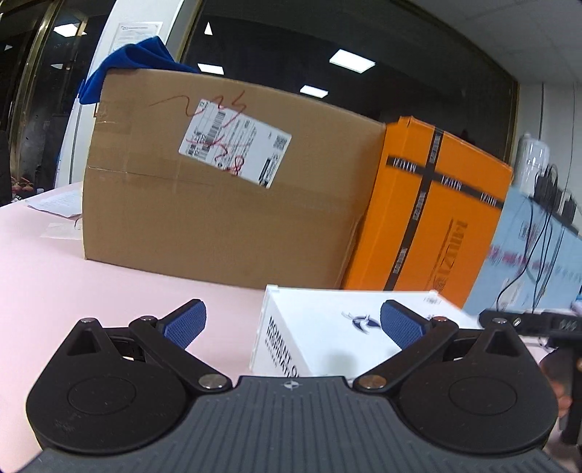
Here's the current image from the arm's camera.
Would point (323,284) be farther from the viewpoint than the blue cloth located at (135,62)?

yes

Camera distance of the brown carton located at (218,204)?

The brown carton located at (218,204) appears at a camera distance of 34.5 centimeters.

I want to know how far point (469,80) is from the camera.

Point (469,80) appears at a camera distance of 254.8 centimeters.

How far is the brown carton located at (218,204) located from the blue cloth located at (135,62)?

A string stretched from the brown carton located at (218,204) to the blue cloth located at (135,62) would measure 23.3 centimeters.

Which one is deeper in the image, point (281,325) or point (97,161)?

Given point (97,161) and point (281,325), the farther one from the lens is point (97,161).

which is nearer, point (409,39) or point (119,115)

Of point (409,39) and point (119,115), the camera is closer to point (119,115).

